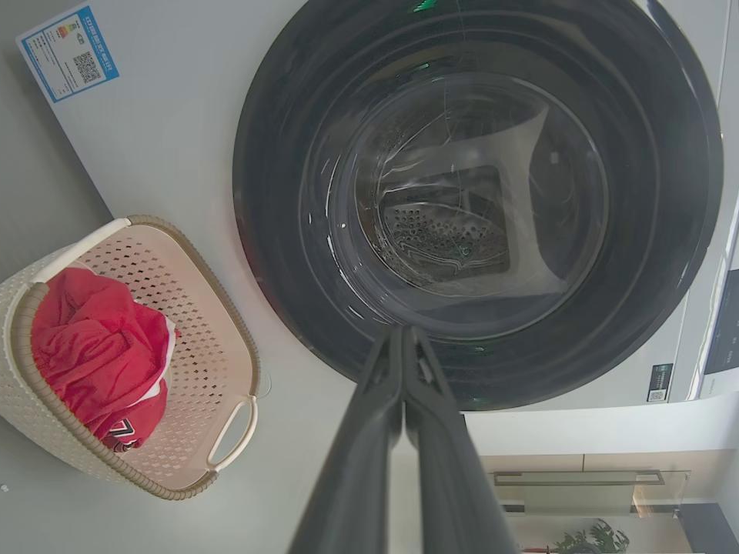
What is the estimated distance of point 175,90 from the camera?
0.362 meters

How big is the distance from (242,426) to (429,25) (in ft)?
1.527

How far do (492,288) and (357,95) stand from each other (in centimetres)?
25.1

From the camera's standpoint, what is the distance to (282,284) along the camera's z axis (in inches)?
16.27

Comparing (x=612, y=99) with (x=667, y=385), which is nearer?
(x=612, y=99)

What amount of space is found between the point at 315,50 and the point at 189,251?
0.837ft

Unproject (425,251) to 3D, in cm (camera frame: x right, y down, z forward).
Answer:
(6.6, -2.9, 44.0)

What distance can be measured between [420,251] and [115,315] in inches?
12.61

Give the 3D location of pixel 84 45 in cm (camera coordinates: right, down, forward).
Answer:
(-27.3, -22.2, 35.8)

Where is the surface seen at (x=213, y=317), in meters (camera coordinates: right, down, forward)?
(-0.191, 0.050, 0.480)

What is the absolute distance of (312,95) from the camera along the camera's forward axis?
0.322 m

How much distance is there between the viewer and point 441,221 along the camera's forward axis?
0.421 meters

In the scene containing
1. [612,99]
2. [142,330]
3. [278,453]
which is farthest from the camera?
[278,453]

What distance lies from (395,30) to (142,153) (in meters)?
0.287

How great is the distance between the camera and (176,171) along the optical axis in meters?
0.405

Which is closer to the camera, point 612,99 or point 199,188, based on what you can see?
point 612,99

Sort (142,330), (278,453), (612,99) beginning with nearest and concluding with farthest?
(612,99), (142,330), (278,453)

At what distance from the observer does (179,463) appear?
1.382ft

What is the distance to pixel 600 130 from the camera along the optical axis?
1.039ft

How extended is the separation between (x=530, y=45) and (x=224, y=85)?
0.271 metres

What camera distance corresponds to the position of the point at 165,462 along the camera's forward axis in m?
0.423

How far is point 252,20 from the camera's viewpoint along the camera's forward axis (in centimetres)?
31.9

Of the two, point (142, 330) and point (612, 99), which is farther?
point (142, 330)
